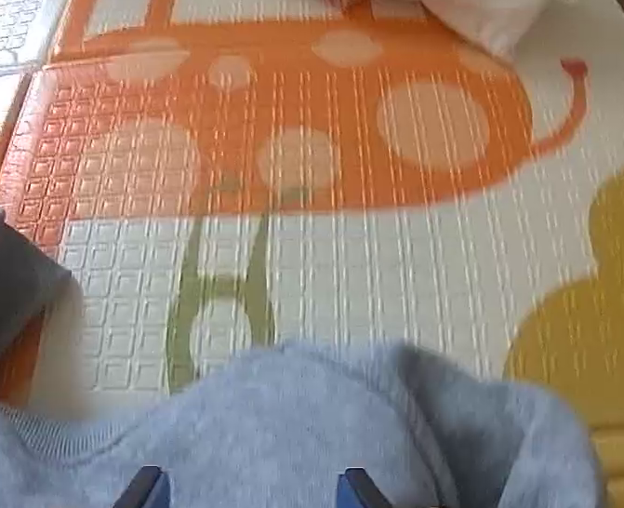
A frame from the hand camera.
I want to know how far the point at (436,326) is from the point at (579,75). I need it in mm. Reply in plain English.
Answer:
They're about 239 millimetres apart.
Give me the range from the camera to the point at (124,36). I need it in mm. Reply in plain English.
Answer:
That's 509 millimetres.
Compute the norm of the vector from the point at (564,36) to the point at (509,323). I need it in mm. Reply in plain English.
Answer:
approx 265 millimetres
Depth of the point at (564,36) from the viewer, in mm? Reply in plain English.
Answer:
It's 494 millimetres away.
